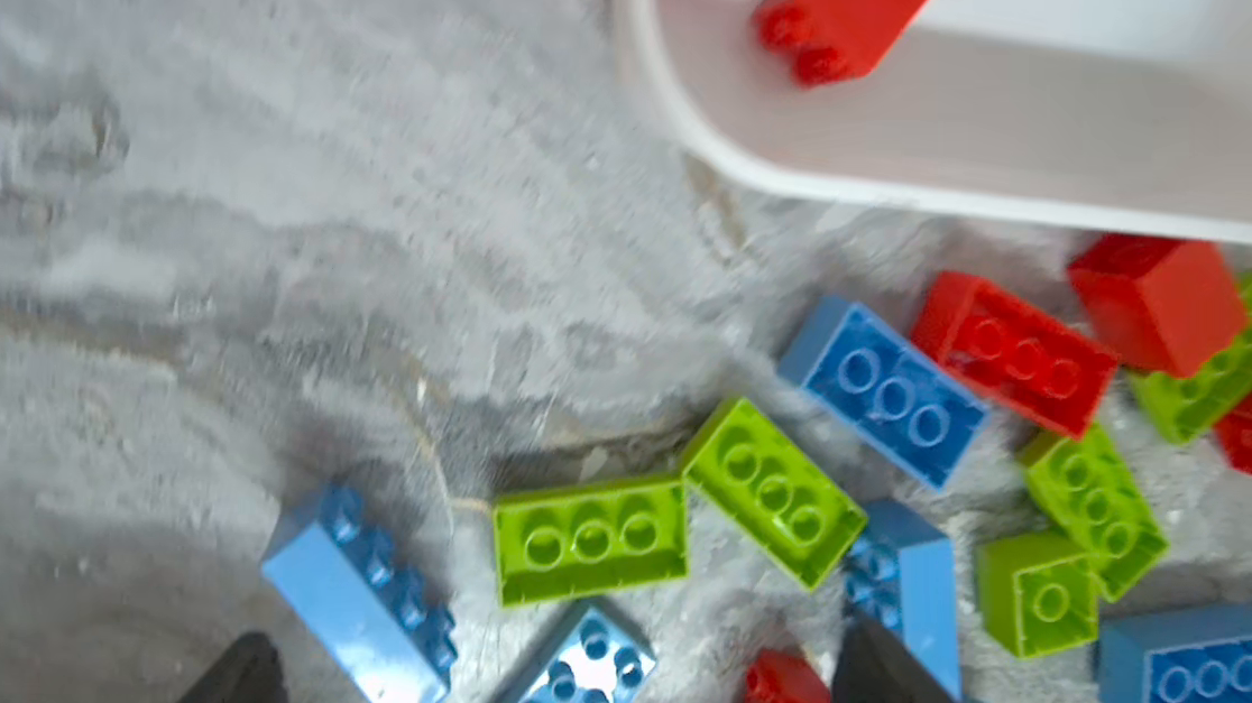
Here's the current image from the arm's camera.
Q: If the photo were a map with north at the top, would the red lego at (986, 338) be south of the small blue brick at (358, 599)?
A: no
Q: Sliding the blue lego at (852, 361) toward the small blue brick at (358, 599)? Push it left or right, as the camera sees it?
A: left
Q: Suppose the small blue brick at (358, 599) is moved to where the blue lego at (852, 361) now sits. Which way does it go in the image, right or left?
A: right
